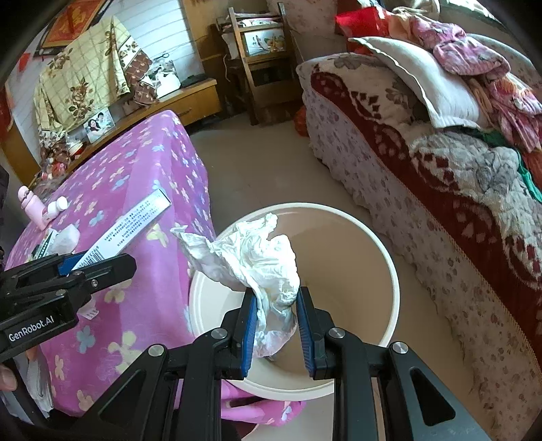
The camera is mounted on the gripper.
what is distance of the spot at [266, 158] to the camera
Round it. 103 cm
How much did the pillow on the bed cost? I can't tell what the pillow cost from a photo.
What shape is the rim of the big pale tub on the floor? The rim of the tub is round.
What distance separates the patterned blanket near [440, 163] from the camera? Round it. 29 cm
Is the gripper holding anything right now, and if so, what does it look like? Yes, it seems to have a crumpled, thin white piece of material at its black fingers, above the tub.
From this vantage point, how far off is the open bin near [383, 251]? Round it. 24 cm
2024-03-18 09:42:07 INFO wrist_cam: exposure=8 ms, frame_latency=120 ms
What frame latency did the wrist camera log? The logged frame latency was 120 ms.
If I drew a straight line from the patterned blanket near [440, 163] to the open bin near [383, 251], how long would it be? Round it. 26 cm
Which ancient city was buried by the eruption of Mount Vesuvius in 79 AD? Pompeii was buried by that eruption, along with nearby towns such as Herculaneum.
